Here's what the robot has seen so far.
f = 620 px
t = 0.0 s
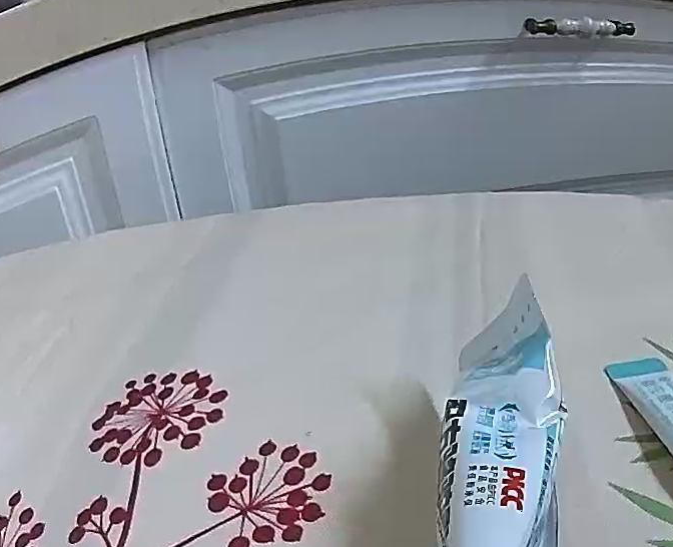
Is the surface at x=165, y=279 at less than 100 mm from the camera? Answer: Nope.
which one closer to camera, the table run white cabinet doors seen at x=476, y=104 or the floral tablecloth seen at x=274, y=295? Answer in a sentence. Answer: In the depth comparison of the table run white cabinet doors seen at x=476, y=104 and the floral tablecloth seen at x=274, y=295, the closer one is the floral tablecloth.
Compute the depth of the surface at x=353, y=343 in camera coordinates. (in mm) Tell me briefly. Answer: The camera depth at the surface at x=353, y=343 is 242 mm.
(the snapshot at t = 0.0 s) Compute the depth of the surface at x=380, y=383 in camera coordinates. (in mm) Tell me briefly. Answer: The surface at x=380, y=383 sits 217 mm from the camera.
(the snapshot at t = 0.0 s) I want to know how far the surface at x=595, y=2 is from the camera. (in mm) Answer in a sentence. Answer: Seen from the camera, the surface at x=595, y=2 lies at a depth of 541 mm.
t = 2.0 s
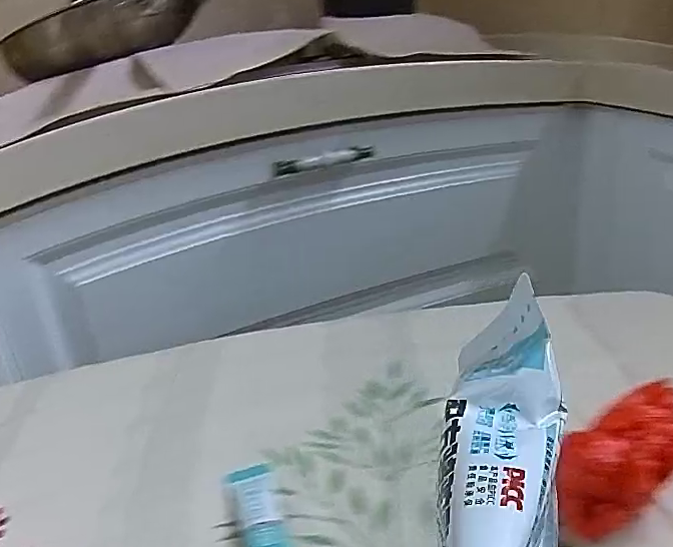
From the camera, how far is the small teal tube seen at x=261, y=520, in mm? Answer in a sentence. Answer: The image puts the small teal tube seen at x=261, y=520 at a depth of 253 mm.
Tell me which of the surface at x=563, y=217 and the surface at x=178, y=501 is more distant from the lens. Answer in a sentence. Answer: Of the surface at x=563, y=217 and the surface at x=178, y=501, the more remote from the camera is the surface at x=563, y=217.
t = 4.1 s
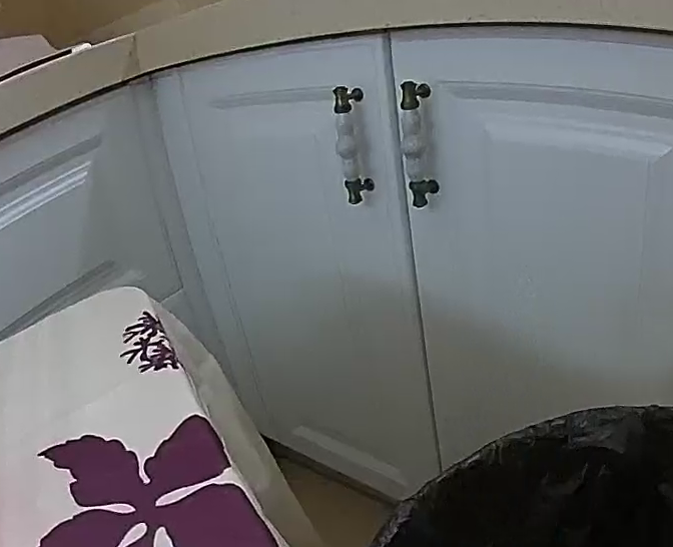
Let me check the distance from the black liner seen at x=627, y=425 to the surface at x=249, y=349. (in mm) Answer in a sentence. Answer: The Euclidean distance from the black liner seen at x=627, y=425 to the surface at x=249, y=349 measures 691 mm.
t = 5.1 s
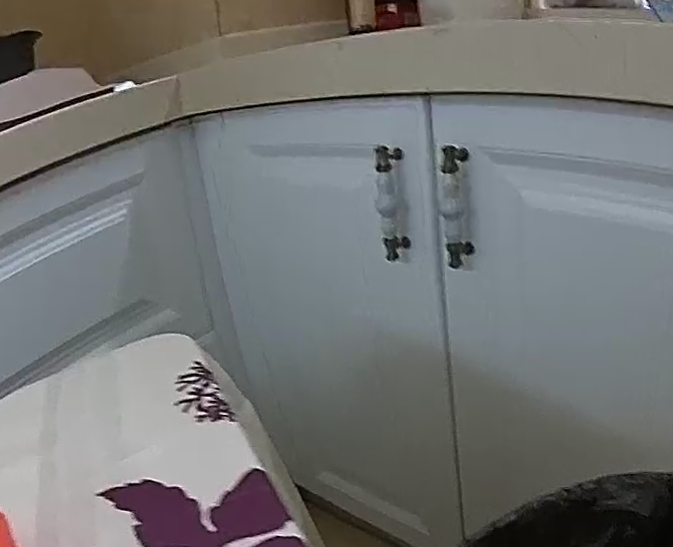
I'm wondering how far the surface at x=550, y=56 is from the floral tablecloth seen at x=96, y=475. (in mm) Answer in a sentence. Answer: In the real scene, the floral tablecloth seen at x=96, y=475 and the surface at x=550, y=56 are separated by 409 mm, point to point.
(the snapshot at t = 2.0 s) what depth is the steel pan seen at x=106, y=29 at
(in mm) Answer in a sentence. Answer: The distance between the lens and the steel pan seen at x=106, y=29 is 732 mm.
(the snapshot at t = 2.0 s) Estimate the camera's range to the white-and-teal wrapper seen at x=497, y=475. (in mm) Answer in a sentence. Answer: In camera coordinates, the white-and-teal wrapper seen at x=497, y=475 has a depth of 122 mm.
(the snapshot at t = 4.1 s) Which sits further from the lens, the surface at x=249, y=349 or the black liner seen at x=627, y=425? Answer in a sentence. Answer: Of the black liner seen at x=627, y=425 and the surface at x=249, y=349, the one sitting further away is the surface at x=249, y=349.
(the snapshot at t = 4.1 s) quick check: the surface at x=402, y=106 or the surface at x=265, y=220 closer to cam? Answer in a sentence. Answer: Between the surface at x=402, y=106 and the surface at x=265, y=220, the one that comes first in depth is the surface at x=402, y=106.
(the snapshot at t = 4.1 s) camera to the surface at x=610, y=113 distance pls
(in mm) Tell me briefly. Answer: The surface at x=610, y=113 is at a depth of 422 mm.
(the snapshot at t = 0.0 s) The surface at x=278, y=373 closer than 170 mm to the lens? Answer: Nope.
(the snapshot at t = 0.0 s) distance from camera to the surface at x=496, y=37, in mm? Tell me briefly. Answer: The depth of the surface at x=496, y=37 is 544 mm.
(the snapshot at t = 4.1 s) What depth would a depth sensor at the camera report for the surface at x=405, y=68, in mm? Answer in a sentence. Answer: The surface at x=405, y=68 appears at a camera distance of 530 mm.
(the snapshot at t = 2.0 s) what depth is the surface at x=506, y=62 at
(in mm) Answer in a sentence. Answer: From the lens, the surface at x=506, y=62 is about 756 mm away.
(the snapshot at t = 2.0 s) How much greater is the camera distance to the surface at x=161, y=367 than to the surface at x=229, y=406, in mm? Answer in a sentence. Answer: The surface at x=161, y=367 is farther from the camera than the surface at x=229, y=406 by 66 mm.
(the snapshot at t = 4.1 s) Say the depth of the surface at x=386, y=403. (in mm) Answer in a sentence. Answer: The camera sees the surface at x=386, y=403 at a depth of 752 mm.
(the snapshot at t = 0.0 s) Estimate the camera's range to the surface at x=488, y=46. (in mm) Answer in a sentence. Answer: The distance between the lens and the surface at x=488, y=46 is 548 mm.
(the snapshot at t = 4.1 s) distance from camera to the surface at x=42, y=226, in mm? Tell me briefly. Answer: The depth of the surface at x=42, y=226 is 720 mm.
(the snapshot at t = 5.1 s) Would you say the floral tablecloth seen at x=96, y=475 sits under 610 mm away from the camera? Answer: Yep.
